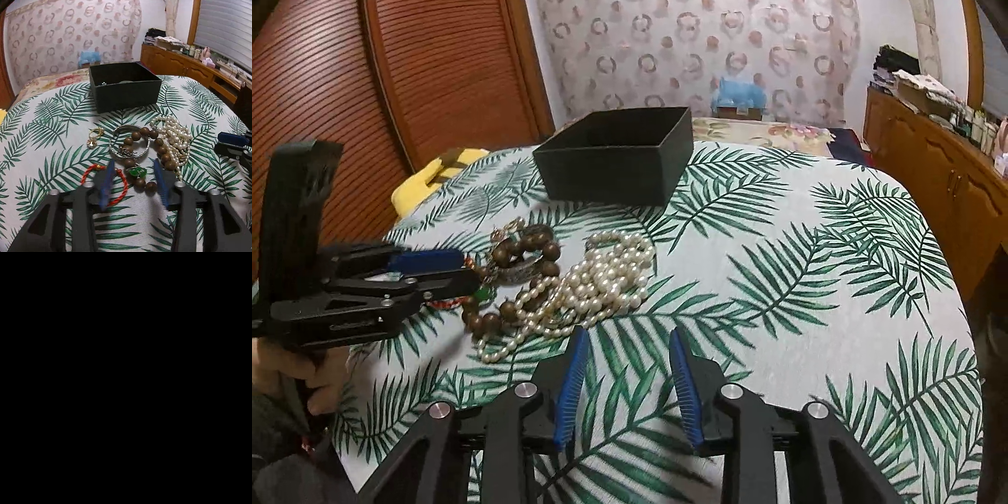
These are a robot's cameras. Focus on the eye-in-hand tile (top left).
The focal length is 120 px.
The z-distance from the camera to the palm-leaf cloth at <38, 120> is 20 cm.
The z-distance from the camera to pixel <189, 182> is 13 cm.
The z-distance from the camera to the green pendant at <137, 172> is 13 cm.
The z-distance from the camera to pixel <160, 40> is 142 cm.
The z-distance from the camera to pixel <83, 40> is 149 cm.
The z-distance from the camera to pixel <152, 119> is 21 cm.
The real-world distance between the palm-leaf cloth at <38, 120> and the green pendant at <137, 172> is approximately 22 cm.
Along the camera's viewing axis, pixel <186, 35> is 136 cm out.
